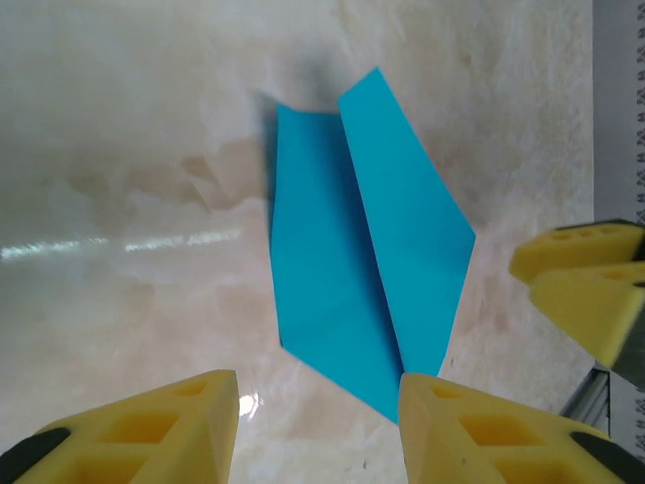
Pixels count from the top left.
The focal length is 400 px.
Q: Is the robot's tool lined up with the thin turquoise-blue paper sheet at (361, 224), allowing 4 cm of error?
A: Yes
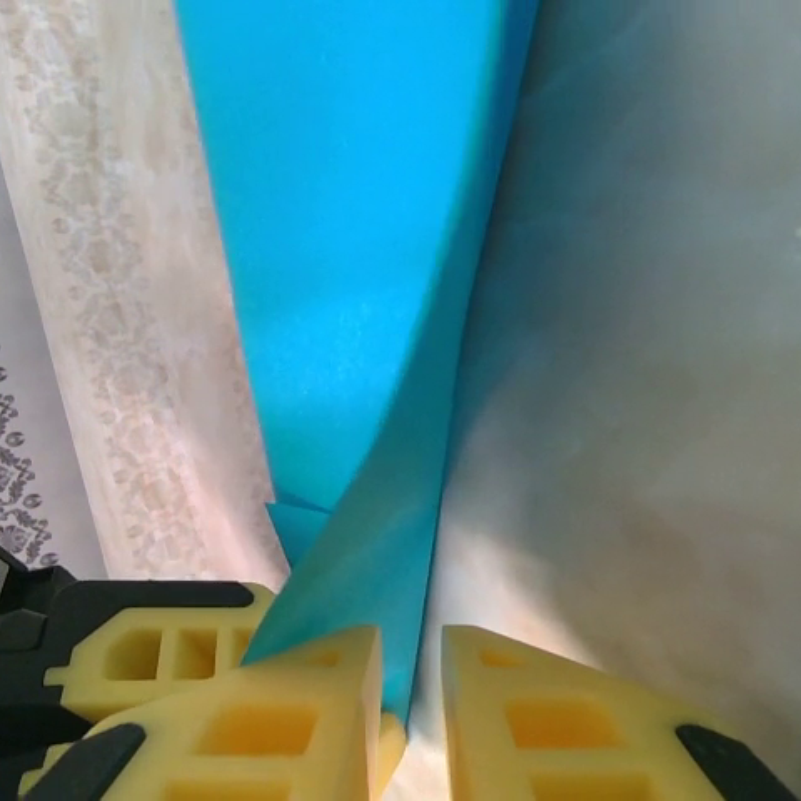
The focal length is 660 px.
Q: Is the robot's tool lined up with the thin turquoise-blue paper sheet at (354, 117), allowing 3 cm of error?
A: No
